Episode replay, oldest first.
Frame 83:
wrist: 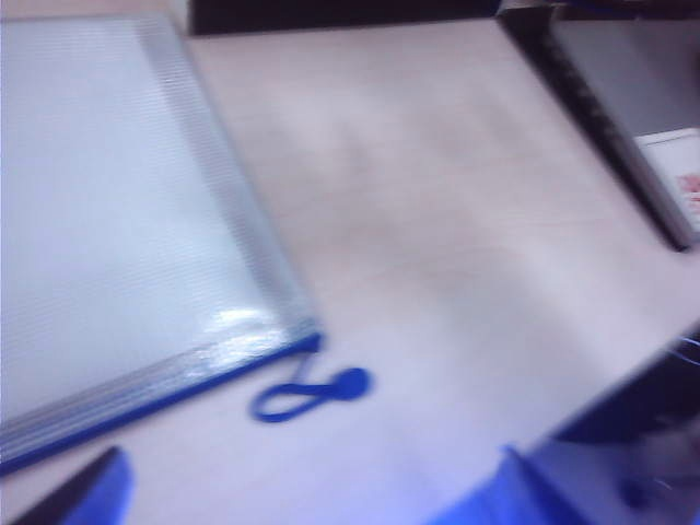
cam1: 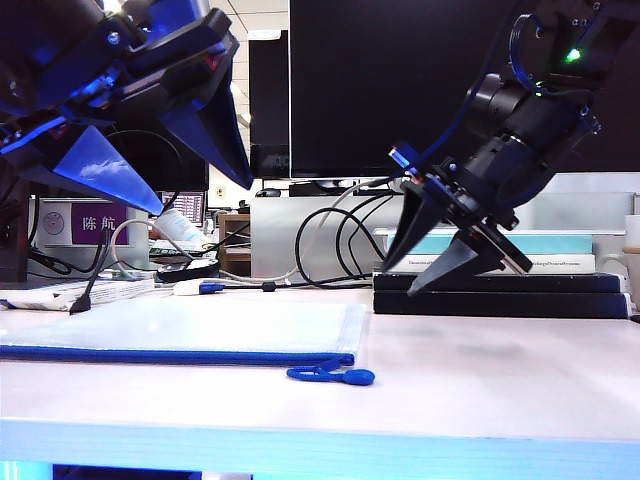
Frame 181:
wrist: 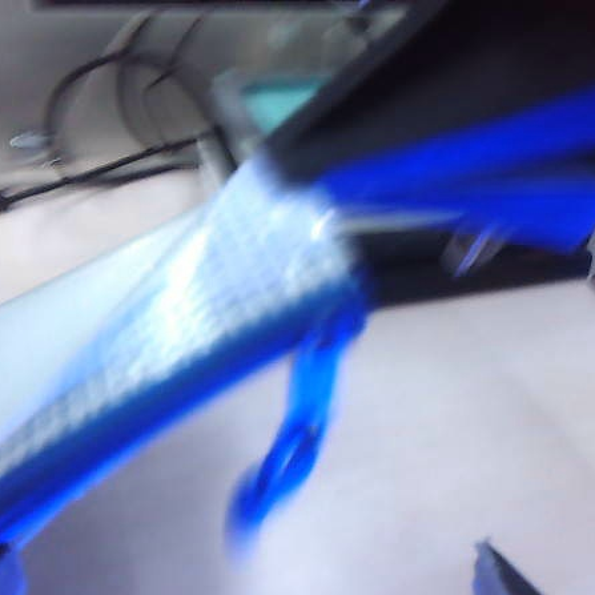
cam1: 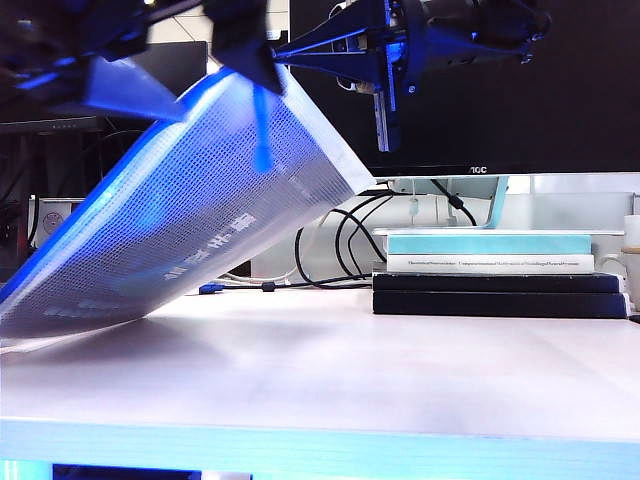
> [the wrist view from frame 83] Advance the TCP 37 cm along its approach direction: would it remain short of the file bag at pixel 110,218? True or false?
false
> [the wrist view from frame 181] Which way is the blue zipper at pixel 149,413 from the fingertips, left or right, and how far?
Roughly 1.2 cm left for the blue zipper at pixel 149,413.
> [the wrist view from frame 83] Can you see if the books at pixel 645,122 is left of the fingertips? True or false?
false
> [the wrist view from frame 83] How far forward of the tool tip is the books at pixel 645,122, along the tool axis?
The books at pixel 645,122 is 37.1 cm ahead.
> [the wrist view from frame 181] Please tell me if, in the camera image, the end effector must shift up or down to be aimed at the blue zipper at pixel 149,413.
Up, as the camera sees it.
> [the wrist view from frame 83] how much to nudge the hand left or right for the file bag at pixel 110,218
Close to 11.8 cm left.
